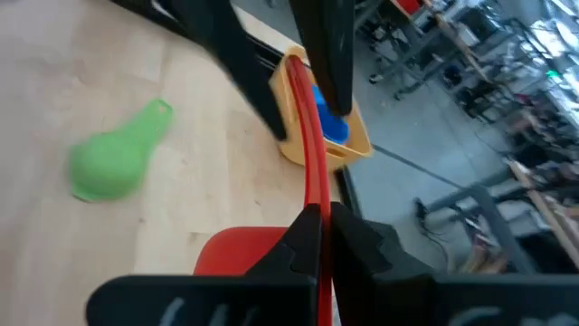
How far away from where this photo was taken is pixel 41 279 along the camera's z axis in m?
0.204

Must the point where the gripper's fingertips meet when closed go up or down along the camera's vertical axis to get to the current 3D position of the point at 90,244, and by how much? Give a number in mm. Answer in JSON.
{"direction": "down", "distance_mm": 45}

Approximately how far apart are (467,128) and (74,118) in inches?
224.21

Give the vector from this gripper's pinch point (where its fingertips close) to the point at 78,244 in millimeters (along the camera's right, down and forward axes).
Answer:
(-178, 43, 119)

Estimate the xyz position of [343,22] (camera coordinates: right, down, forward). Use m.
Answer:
(0.015, -0.042, 0.086)

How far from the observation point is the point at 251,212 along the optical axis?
352mm

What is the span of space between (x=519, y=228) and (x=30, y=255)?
9.532ft

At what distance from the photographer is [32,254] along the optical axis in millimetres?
208

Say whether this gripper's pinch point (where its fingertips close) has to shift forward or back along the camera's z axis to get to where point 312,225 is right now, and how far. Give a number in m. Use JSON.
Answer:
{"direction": "back", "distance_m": 0.026}

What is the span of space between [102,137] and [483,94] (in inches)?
221.61

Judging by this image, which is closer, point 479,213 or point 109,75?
point 109,75

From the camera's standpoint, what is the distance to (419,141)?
354.5 cm

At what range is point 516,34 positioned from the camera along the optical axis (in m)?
4.121

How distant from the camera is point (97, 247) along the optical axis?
0.770 ft

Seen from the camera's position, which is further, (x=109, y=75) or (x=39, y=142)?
(x=109, y=75)

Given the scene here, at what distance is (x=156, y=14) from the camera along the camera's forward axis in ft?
1.333

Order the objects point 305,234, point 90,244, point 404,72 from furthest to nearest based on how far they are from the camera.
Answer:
1. point 404,72
2. point 90,244
3. point 305,234

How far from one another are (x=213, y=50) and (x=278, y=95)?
398 mm

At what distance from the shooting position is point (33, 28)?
29.5 centimetres

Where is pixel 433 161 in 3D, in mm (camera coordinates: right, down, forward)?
(1721, -45, 3507)

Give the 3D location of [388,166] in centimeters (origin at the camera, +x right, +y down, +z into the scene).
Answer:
(89.4, 0.7, 267.3)

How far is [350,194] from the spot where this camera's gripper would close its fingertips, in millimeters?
374

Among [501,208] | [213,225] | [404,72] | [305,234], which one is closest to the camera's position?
[305,234]

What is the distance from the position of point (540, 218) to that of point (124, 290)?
2.933 metres

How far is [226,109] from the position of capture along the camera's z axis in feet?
1.365

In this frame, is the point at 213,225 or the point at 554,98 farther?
the point at 554,98

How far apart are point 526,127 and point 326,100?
5.567 m
